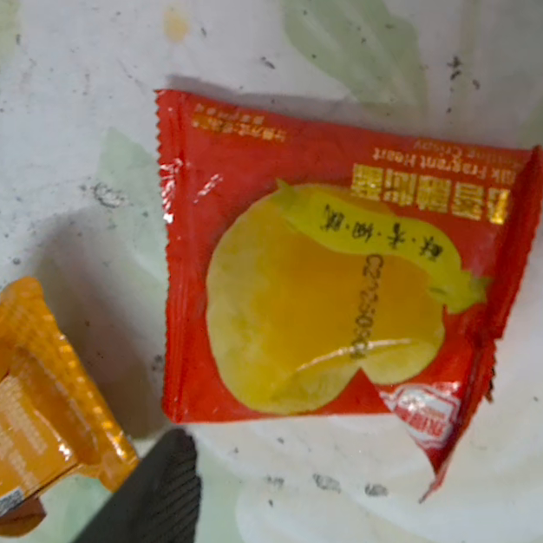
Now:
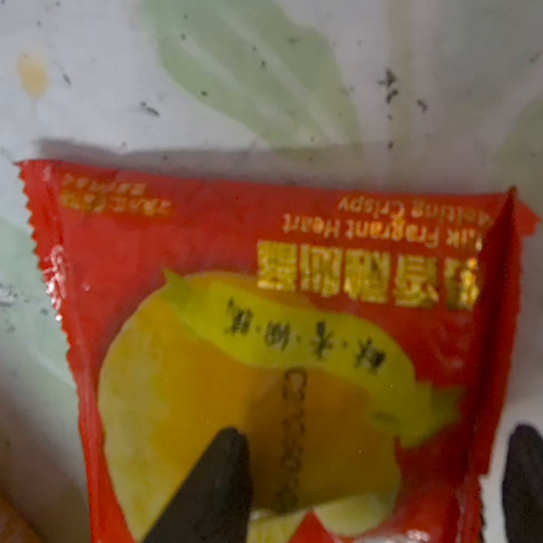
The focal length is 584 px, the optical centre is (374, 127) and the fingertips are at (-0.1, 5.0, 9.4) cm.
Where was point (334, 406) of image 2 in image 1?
[401, 282]
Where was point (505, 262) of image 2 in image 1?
[528, 195]
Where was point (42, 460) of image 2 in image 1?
[116, 340]
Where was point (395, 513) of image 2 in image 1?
[430, 366]
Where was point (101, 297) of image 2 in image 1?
[217, 198]
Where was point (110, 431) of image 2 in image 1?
[214, 299]
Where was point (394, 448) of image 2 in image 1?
[442, 313]
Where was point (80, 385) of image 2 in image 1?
[178, 271]
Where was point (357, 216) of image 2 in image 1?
[428, 153]
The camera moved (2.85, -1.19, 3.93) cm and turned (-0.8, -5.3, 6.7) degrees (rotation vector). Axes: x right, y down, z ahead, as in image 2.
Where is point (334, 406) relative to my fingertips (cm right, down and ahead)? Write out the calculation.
In image 1: (401, 282)
Lens distortion: small
With the camera's turn undone = (401, 282) rotated by (0.8, 5.3, -6.7) degrees = (473, 267)
Disparity in x = 473 − 334 = 139 px
Pixels from centre = 473 − 374 = 99 px
Depth = (focal length × move right − pixels from centre × move ahead) ÷ disparity = (584 × 2.85 − 99 × 3.93) ÷ 139 = (1664.4 − 389.07) ÷ 139 = 1275.33 ÷ 139 = 9.2 cm
Right of the camera ≈ -0.6 cm
Down from the camera ≈ 4.1 cm
Offset = (right, down, depth) − fingertips = (-0.6, 4.1, 9.2) − (-0.1, 5.0, 9.4) = (-0.5, -0.9, -0.2) cm
Would closing now pinch that exact spot? yes
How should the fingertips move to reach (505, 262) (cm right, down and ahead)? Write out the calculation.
In image 1: (528, 195)
Lens distortion: small
With the camera's turn undone = (528, 195) rotated by (0.8, 5.3, -6.7) degrees = (594, 167)
Disparity in y = 167 − 262 = -95 px
Pixels from centre = 167 − 127 = 40 px
Depth = (focal length × move down − pixels from centre × move ahead) ÷ disparity = (584 × (-1.19) − 40 × 3.93) ÷ (-95) = (-694.96 − 157.2) ÷ (-95) = -852.16 ÷ (-95) = 9.0 cm
Right of the camera ≈ 2.0 cm
Down from the camera ≈ 1.9 cm
Offset = (right, down, depth) − fingertips = (2.0, 1.9, 9.0) − (-0.1, 5.0, 9.4) = (2.1, -3.1, -0.4) cm
Would closing now pinch that exact spot? no
